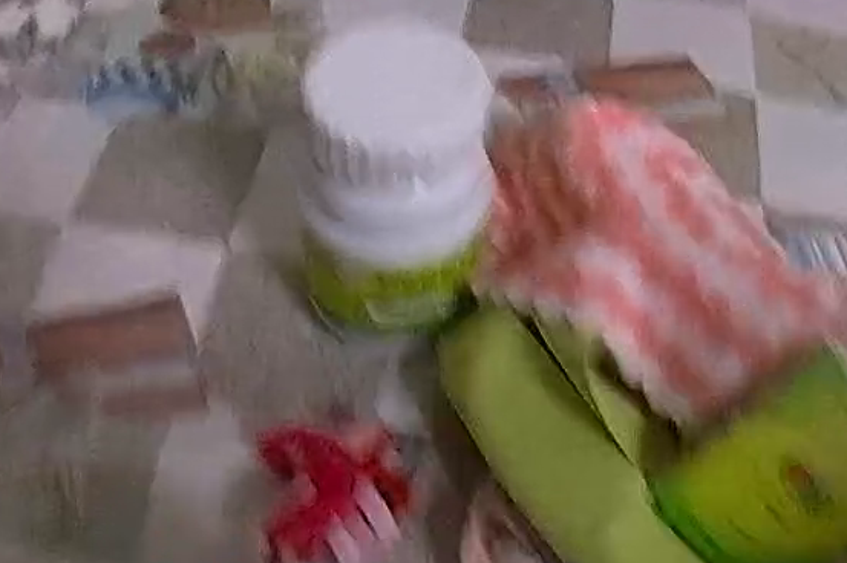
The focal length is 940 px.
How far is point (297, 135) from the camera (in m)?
0.362
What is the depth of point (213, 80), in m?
0.372
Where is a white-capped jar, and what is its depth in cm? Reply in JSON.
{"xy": [398, 98], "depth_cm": 24.0}
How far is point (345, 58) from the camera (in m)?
0.245
